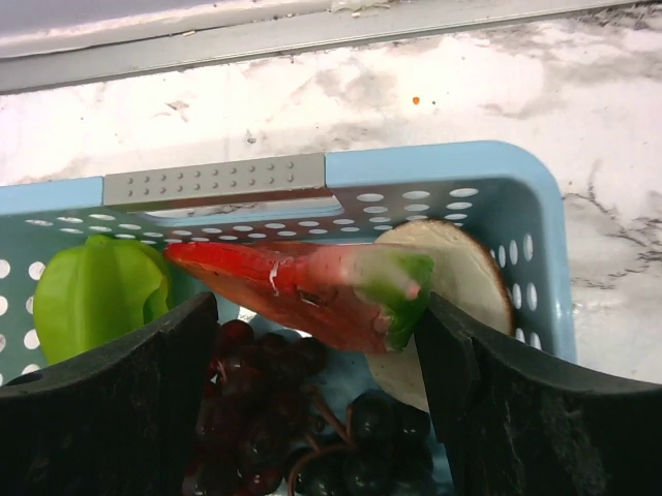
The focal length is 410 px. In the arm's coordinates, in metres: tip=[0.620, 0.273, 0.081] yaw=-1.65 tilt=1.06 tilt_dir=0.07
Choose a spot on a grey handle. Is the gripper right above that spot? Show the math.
Grey handle: at (281, 178)
Spot straight below the gripper: (314, 299)
Error right in the picture ≈ -0.002 m
Error up in the picture ≈ 0.036 m
Picture right, in the arm's axes = (cos(yaw), sin(yaw)) = (cos(-1.65), sin(-1.65)) = (-0.079, -0.997)
Picture up, in the arm's axes = (-sin(yaw), cos(yaw)) = (0.997, -0.079)
Move = error right × picture right + error up × picture up = -0.002 × (-0.079, -0.997) + 0.036 × (0.997, -0.079) = (0.036, -0.001) m
New position = tip + move = (0.620, 0.273) + (0.036, -0.001) = (0.656, 0.272) m
Distance to move = √(0.036² + (-0.001)²) = 0.036 m
Lined up (within 0.02 m)? 0.036 ≥ 0.02, so no
